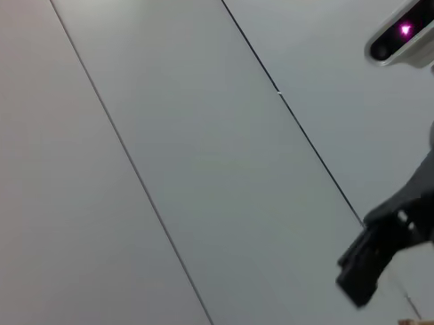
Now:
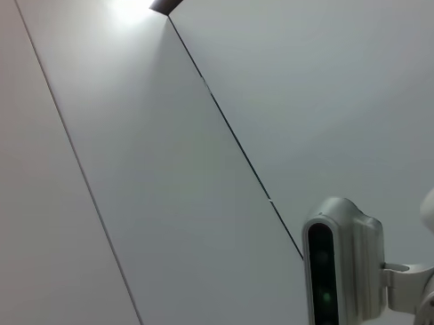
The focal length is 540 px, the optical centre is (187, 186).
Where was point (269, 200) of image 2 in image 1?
[278, 92]
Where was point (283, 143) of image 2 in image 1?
[289, 33]
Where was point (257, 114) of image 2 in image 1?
[262, 6]
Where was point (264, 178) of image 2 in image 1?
[272, 71]
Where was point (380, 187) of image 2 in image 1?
[386, 70]
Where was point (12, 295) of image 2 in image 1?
[37, 194]
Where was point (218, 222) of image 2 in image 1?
[226, 118]
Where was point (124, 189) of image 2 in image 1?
[131, 92]
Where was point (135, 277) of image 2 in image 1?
[149, 173]
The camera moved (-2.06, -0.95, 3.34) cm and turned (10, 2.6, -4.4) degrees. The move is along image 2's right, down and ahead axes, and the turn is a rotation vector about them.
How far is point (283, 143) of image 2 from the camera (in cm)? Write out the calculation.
Same point in image 1: (289, 33)
Lens distortion: small
Without the rotation = (289, 33) rotated by (-10, -2.6, 4.4) degrees = (268, 139)
Disparity in x = 268 − 283 = -15 px
Pixels from centre = 268 − 187 = 81 px
Depth = (focal length × move right − pixels from centre × move ahead) / disparity = (540 × (-2.06) − 81 × 3.34) / (-15) = (-1112.4 − 270.54) / (-15) = -1382.94 / (-15) = 92.2 cm
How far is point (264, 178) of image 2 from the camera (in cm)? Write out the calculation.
Same point in image 1: (272, 71)
Lens distortion: small
Without the rotation = (272, 71) rotated by (-10, -2.6, 4.4) degrees = (250, 173)
Disparity in x = 250 − 264 = -14 px
Pixels from centre = 250 − 187 = 63 px
Depth = (focal length × move right − pixels from centre × move ahead) / disparity = (540 × (-2.06) − 63 × 3.34) / (-14) = (-1112.4 − 210.42) / (-14) = -1322.82 / (-14) = 94.5 cm
